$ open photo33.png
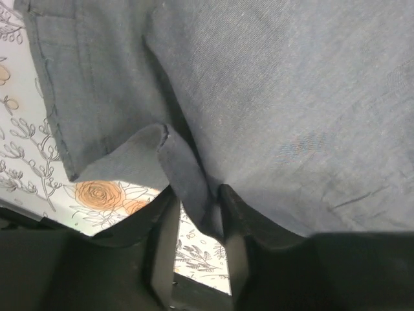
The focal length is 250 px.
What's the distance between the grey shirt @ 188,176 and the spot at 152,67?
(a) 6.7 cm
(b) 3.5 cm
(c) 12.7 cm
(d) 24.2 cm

a

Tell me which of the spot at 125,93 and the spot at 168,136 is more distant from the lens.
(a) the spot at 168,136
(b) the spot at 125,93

b

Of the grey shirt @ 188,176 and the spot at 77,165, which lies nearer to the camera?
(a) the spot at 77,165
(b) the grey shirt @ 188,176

b

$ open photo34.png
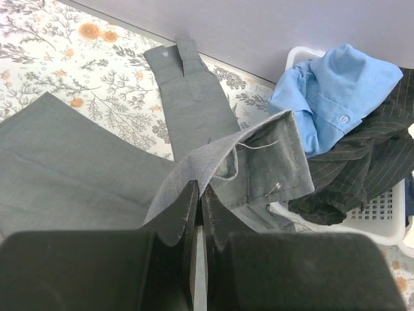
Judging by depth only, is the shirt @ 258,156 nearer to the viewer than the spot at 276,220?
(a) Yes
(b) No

a

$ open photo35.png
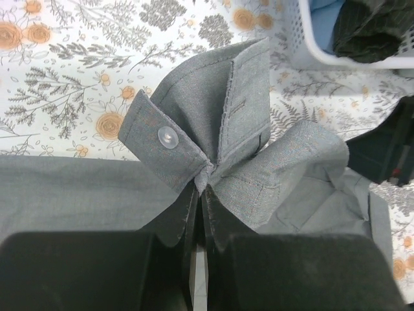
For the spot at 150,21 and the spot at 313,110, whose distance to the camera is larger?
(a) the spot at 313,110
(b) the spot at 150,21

a

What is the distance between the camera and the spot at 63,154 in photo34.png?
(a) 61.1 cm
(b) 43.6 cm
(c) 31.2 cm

b

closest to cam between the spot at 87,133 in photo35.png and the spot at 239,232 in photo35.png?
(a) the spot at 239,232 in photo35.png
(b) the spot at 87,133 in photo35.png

a

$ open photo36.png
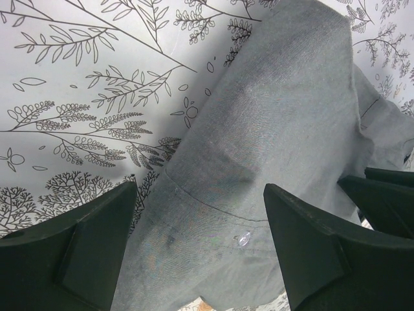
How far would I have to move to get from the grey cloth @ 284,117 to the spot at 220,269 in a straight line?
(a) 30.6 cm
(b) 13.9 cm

b

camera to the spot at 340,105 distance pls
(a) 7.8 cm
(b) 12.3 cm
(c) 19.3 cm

c

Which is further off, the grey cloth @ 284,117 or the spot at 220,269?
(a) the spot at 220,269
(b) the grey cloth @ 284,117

a

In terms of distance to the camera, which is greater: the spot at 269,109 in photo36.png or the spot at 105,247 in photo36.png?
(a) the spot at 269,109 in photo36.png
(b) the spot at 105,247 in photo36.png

a

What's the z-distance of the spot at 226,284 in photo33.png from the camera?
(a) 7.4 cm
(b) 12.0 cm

a

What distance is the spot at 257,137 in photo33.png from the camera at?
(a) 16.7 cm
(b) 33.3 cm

a

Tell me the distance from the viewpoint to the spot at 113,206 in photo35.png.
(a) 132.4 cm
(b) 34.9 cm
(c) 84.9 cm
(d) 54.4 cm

b

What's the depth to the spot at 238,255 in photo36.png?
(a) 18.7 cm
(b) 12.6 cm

a

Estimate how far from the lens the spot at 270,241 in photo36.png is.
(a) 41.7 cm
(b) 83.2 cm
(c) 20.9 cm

c

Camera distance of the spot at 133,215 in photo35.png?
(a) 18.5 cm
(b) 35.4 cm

b

